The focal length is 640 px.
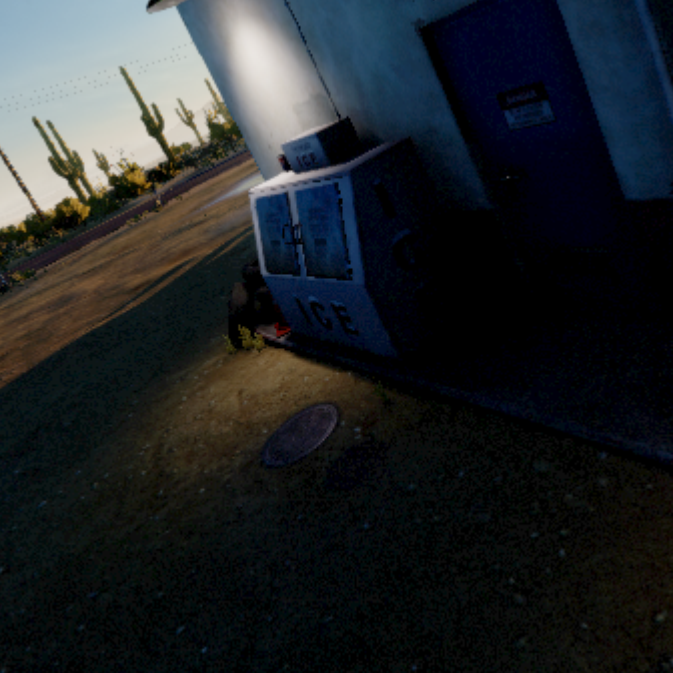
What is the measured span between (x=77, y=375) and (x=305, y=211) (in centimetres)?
666

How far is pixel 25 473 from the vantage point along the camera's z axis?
309 inches

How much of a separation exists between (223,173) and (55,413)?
77.9ft

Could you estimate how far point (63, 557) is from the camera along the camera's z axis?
553cm

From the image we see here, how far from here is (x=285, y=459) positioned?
4.92 meters

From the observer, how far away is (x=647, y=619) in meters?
2.46

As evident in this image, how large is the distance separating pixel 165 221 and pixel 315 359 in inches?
760

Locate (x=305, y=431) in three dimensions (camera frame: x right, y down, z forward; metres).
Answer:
(-0.20, 0.69, 5.12)

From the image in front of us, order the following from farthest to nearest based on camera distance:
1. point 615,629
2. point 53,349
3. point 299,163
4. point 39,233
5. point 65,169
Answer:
1. point 65,169
2. point 39,233
3. point 53,349
4. point 299,163
5. point 615,629

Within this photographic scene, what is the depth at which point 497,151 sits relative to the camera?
4179 millimetres

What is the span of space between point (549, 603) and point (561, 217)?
2386 mm

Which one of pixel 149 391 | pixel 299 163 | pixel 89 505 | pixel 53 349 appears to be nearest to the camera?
pixel 299 163

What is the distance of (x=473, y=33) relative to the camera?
373 centimetres

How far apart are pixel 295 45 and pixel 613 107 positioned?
3.09 m

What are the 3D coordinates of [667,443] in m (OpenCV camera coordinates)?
(1.57, 0.50, 2.95)

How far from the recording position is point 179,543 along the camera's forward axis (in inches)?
187

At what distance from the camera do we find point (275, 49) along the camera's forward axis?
560 cm

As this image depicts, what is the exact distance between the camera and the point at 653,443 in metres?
3.00

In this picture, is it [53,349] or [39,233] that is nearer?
[53,349]

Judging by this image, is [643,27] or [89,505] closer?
[643,27]

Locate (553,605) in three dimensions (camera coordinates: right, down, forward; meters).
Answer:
(0.91, 1.09, 2.72)

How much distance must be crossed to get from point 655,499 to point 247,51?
5247mm

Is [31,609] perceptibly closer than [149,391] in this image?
Yes
